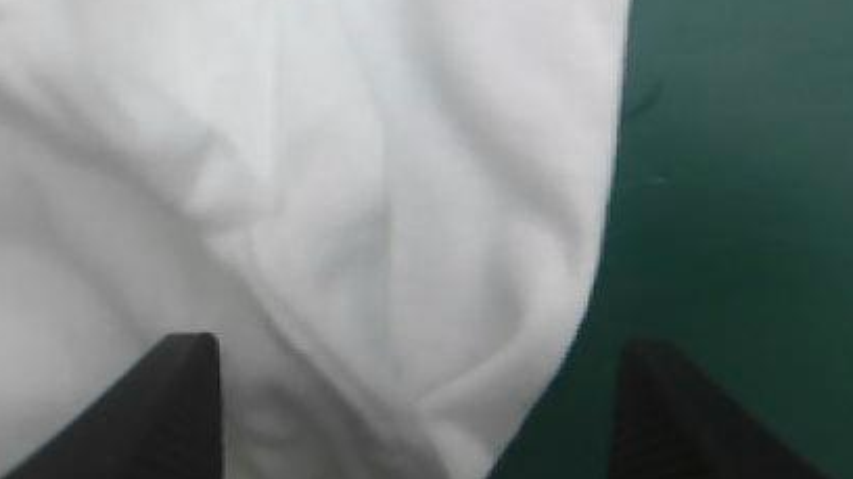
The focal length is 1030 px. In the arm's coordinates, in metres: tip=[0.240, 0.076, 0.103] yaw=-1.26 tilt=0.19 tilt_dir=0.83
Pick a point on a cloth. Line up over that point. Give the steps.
Cloth: pixel (172, 9)
Where the gripper would land: (427, 352)
Offset right in the image ≈ -0.034 m
Offset up in the image ≈ 0.045 m
Image right, in the arm's axes = (cos(yaw), sin(yaw)) = (cos(-1.26), sin(-1.26)) = (0.306, -0.952)
Image up, in the arm's axes = (-sin(yaw), cos(yaw)) = (0.952, 0.306)
Move = offset right × image right + offset up × image up = -0.034 × (0.306, -0.952) + 0.045 × (0.952, 0.306) = (0.032, 0.046) m
Goal = tip + move = (0.240, 0.076) + (0.032, 0.046) = (0.272, 0.122) m
Length of the move = √(0.032² + 0.046²) = 0.056 m
Lined up already (within 0.02 m)? 0.056 ≥ 0.02, so no
